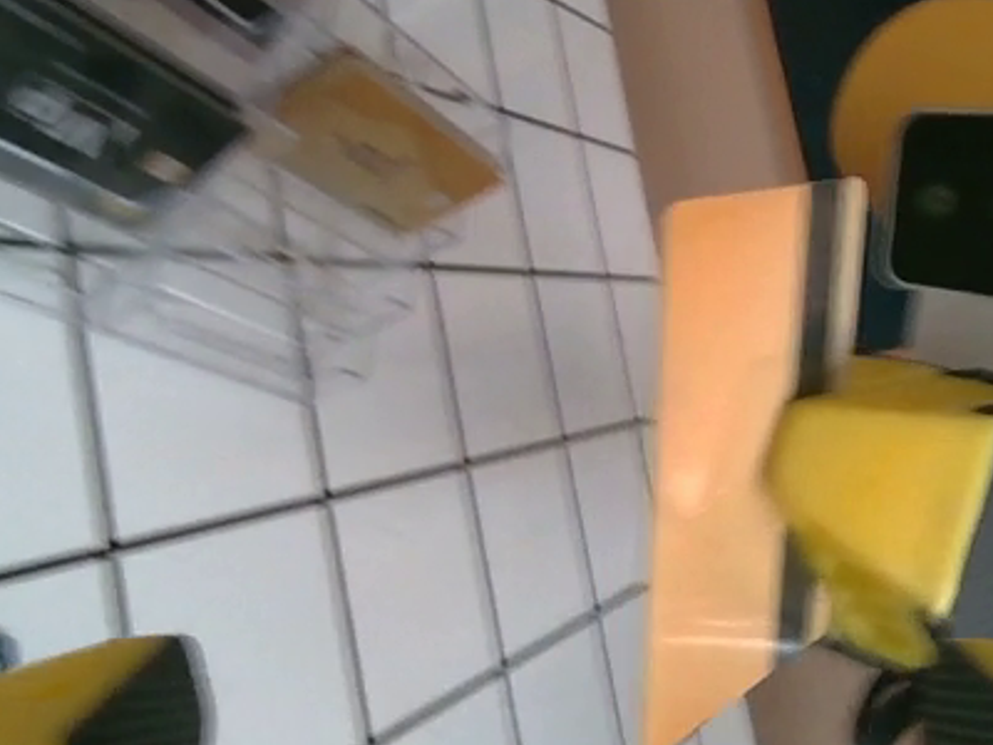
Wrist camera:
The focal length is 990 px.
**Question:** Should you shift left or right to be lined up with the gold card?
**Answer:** left

